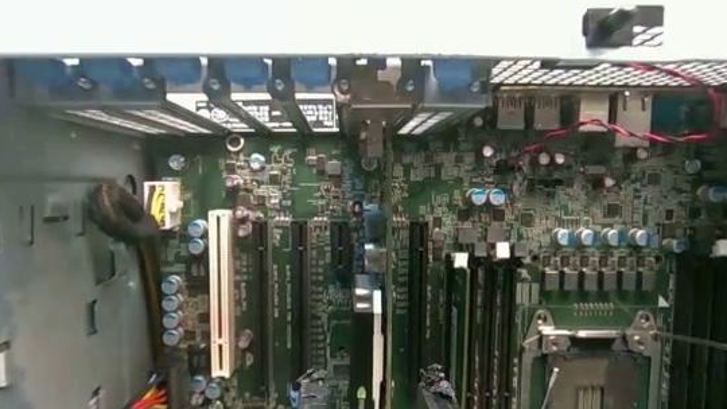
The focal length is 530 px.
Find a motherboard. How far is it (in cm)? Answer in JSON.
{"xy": [498, 254], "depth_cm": 26.2}
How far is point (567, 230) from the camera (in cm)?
27.0
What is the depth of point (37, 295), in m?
0.183
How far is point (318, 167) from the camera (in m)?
0.275
